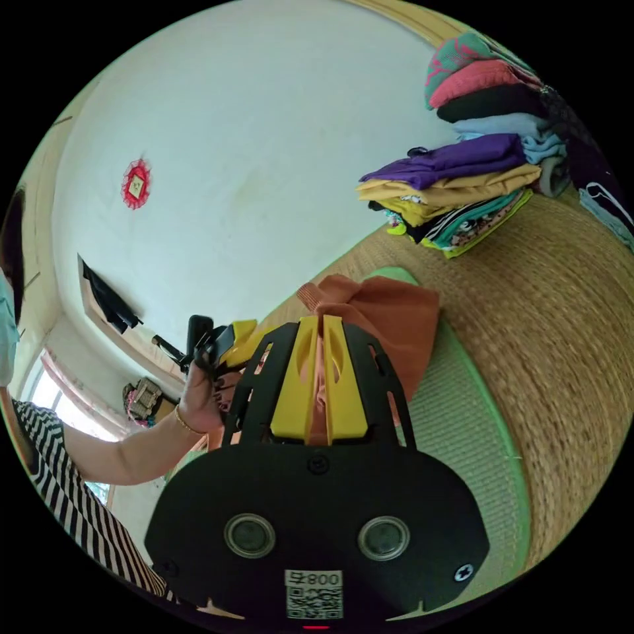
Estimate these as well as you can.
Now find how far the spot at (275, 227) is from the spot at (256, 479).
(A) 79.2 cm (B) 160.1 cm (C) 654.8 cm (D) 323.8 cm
A
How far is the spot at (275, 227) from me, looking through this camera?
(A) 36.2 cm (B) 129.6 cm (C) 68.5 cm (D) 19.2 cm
C
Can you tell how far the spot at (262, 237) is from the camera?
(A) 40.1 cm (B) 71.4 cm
B
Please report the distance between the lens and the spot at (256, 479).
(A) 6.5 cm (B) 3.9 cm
B
